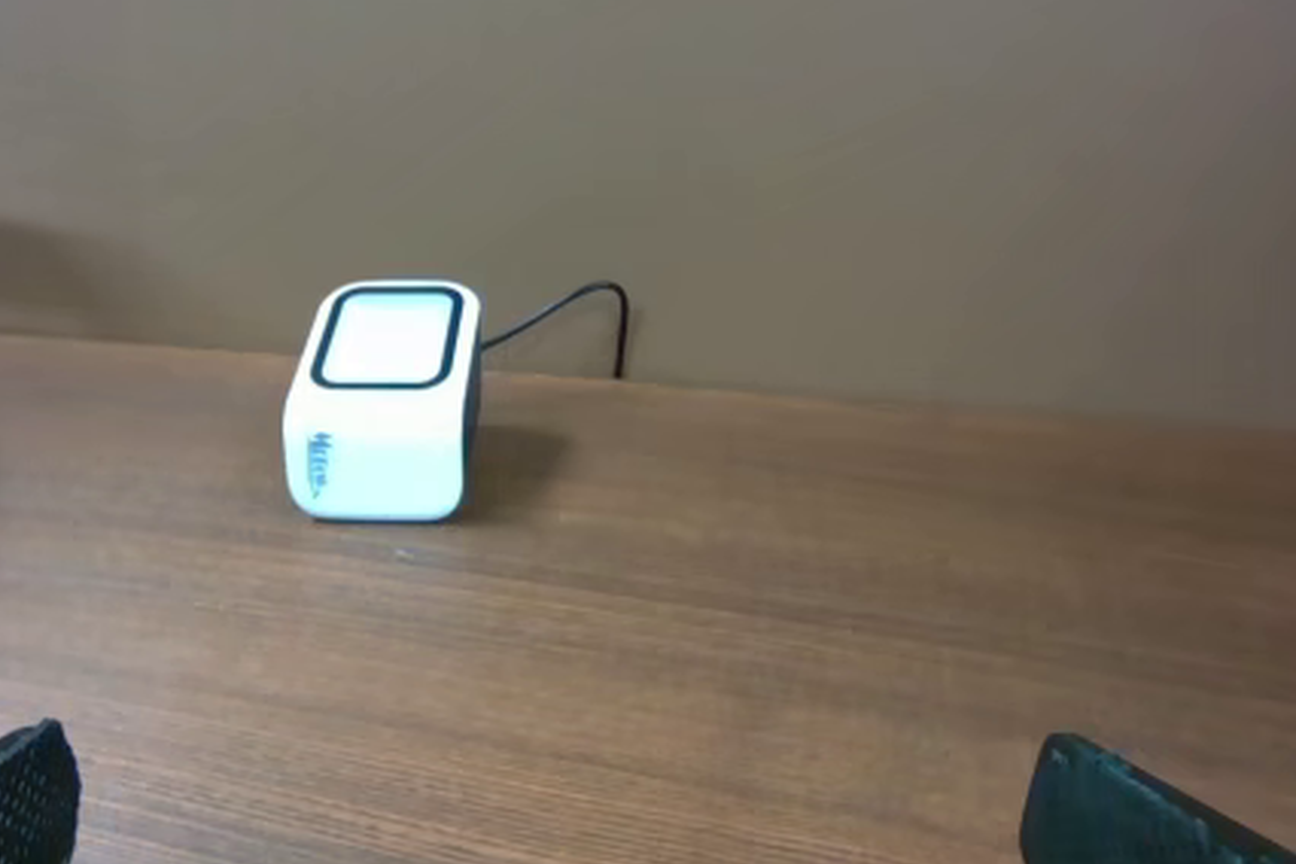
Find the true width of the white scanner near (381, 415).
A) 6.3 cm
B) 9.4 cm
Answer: B
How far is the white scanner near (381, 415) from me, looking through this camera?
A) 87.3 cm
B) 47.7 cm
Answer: B
